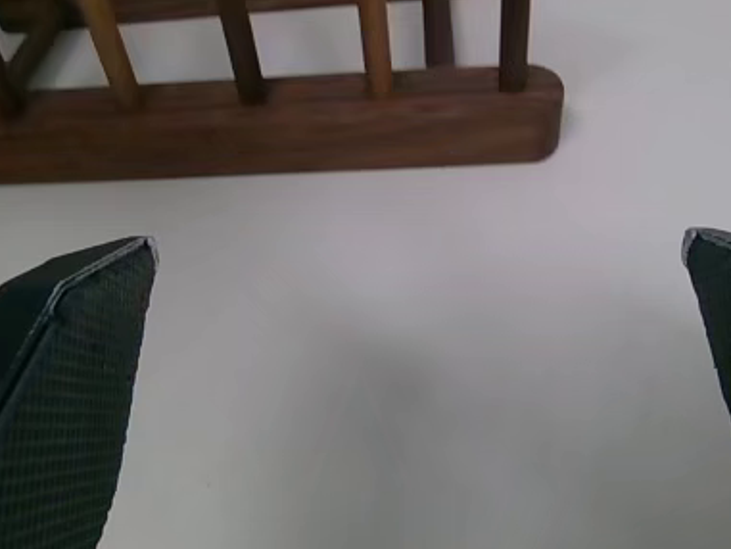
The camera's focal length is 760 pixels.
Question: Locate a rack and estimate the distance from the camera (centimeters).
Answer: [244, 121], 21.2 cm

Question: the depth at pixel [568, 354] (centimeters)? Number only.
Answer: 16.4

